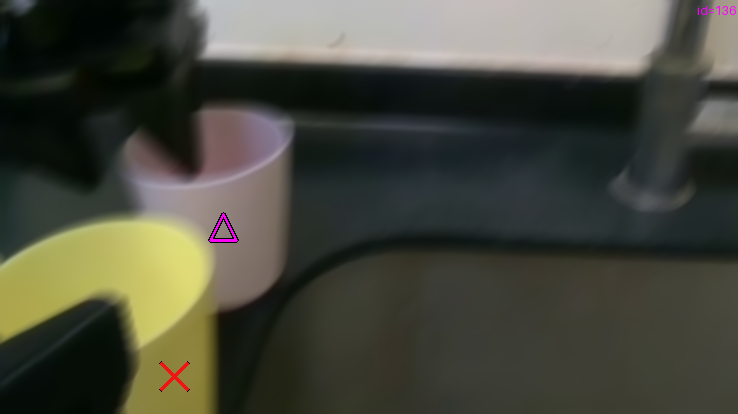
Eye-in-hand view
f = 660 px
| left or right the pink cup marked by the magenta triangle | Left |
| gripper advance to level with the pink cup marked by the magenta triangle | 0.163m |
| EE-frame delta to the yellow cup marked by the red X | 0.095m left / 0.104m down / 0.075m forward |
